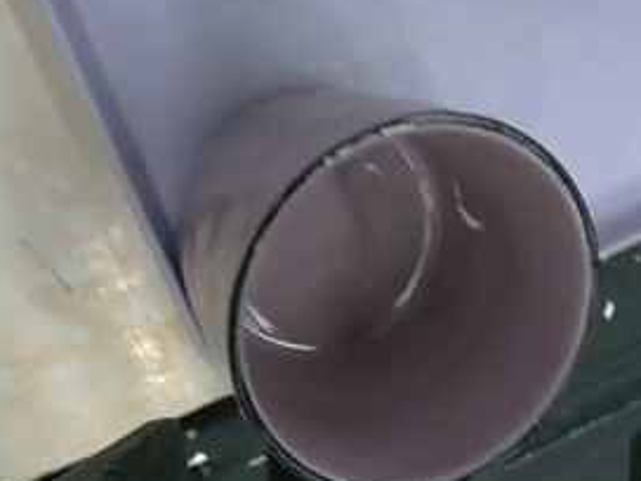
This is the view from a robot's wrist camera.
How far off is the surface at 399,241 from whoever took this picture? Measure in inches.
about 11.0 inches

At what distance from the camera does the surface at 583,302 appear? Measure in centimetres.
about 21.2 centimetres

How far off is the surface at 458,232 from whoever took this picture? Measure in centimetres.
about 26.9 centimetres

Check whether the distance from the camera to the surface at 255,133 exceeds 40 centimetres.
nope

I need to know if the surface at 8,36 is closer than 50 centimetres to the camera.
yep

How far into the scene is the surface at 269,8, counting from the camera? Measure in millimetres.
about 260 millimetres

